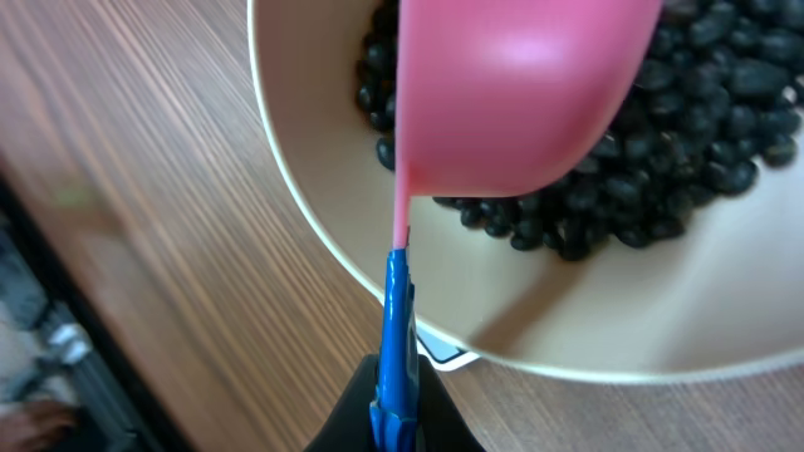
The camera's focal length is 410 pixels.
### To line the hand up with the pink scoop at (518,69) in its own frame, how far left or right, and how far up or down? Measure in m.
0.02 meters to the right, then 0.07 meters up

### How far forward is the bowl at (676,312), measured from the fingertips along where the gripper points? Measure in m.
roughly 0.02 meters

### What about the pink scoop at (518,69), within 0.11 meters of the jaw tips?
yes

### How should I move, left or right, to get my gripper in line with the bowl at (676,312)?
right

